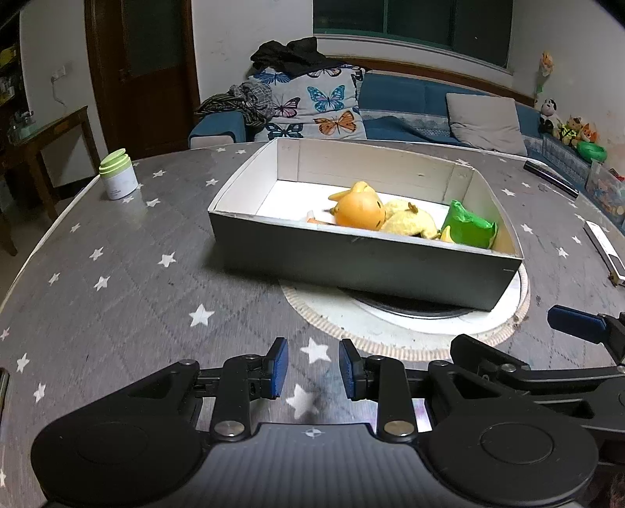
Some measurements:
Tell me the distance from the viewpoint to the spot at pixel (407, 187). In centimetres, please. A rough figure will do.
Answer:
37
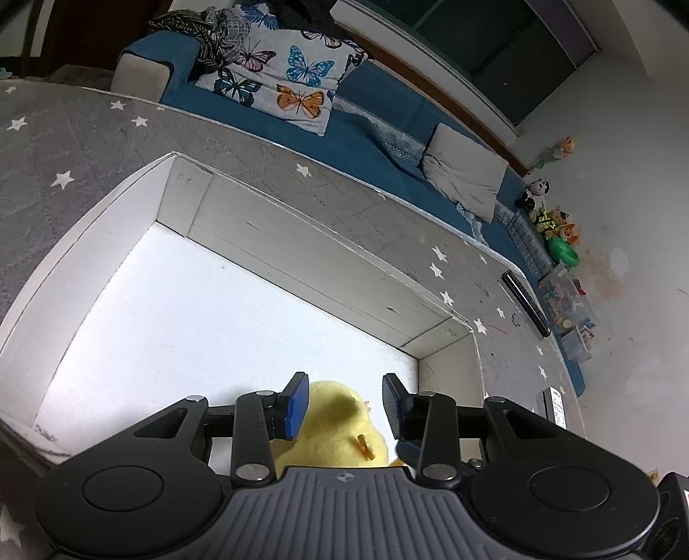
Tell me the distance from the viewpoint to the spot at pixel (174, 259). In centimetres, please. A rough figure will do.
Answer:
21
